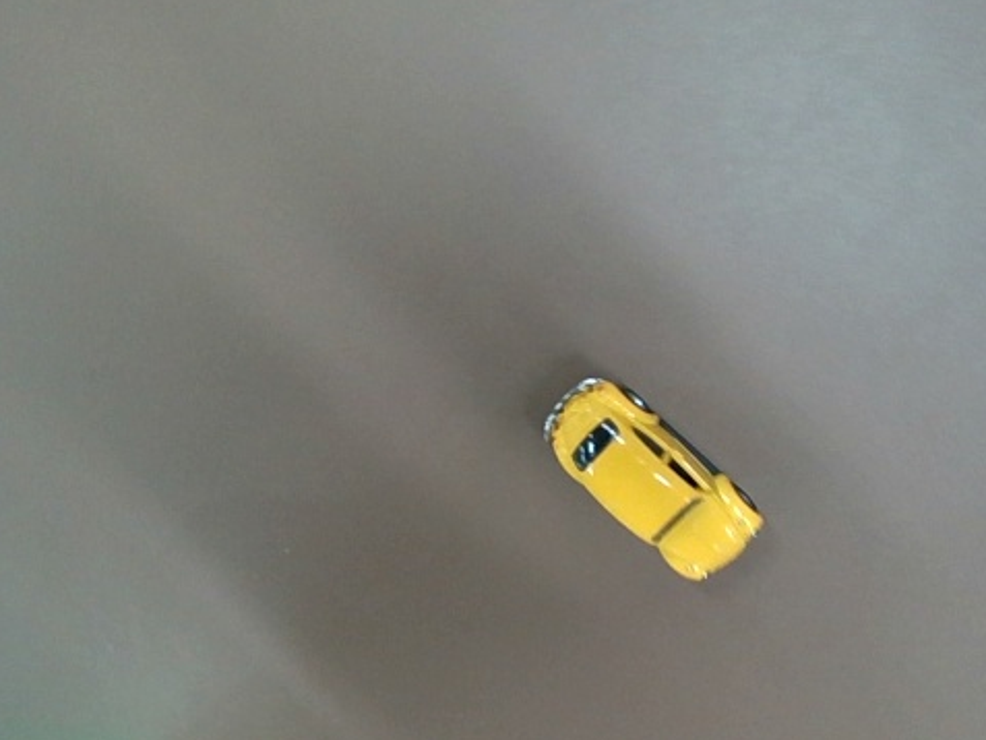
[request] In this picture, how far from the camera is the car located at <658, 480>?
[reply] Approximately 34.9 centimeters.
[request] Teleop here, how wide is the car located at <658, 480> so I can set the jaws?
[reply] Approximately 4.6 centimeters.
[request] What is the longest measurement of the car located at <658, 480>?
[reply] Approximately 10.7 centimeters.
